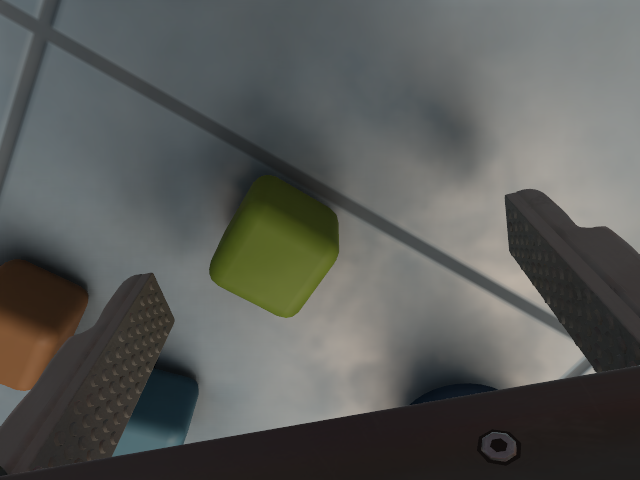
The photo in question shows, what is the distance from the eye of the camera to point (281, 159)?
169 mm

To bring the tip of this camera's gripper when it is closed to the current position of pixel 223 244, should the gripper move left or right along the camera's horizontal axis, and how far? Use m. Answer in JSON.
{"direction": "left", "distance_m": 0.033}

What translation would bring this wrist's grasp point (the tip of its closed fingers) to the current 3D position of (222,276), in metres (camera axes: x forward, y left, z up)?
(-0.001, 0.033, -0.005)

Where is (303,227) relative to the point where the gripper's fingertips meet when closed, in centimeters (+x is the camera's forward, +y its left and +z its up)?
(-0.5, 0.8, 1.1)

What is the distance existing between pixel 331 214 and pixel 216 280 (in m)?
0.04

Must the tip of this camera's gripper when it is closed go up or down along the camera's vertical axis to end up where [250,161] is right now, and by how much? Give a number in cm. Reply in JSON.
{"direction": "up", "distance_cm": 3.4}

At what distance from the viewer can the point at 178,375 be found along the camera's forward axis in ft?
0.69

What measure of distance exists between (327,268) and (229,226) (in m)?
0.04

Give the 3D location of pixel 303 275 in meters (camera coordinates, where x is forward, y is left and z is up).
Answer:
(0.151, 0.005, -0.011)

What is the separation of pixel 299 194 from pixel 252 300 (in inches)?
1.55

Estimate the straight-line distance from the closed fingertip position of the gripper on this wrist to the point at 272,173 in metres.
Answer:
0.04

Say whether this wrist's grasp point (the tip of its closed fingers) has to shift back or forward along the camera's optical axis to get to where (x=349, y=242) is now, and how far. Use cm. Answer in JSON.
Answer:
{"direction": "forward", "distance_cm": 3.1}

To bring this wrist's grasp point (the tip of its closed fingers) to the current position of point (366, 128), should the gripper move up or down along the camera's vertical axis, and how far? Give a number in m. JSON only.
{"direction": "up", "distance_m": 0.045}

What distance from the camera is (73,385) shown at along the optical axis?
0.11 meters

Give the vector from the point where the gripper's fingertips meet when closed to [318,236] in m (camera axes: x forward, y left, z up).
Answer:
(-0.004, 0.003, 0.008)

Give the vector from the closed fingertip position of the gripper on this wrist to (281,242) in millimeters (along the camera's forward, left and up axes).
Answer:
(-7, 14, 6)

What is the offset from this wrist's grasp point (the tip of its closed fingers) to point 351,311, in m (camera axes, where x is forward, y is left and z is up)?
(0.045, -0.010, -0.022)

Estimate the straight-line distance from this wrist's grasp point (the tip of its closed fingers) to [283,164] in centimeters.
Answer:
4.1

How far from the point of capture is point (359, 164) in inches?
6.67

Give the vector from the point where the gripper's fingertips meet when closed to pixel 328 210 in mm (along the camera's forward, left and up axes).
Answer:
(16, 0, 17)
